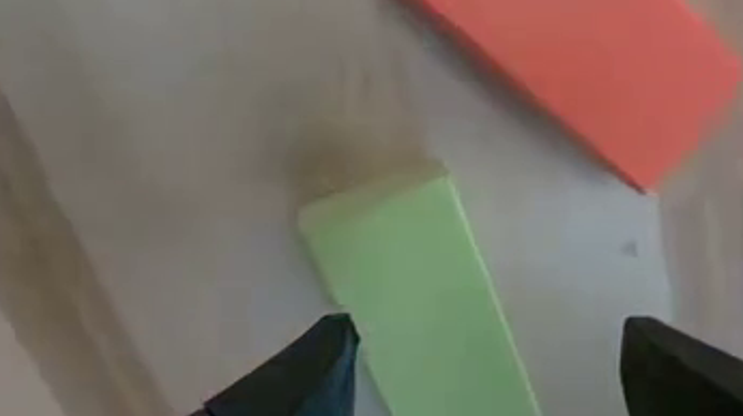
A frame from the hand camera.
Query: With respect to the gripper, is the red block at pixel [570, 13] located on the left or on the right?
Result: right
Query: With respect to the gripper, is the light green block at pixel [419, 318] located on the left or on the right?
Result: left
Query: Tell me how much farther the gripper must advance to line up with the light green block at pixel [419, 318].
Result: 2.6cm
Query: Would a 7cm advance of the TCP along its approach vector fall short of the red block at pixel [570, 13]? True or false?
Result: false
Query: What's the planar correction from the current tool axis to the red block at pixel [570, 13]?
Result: 1.3cm right, 4.9cm up
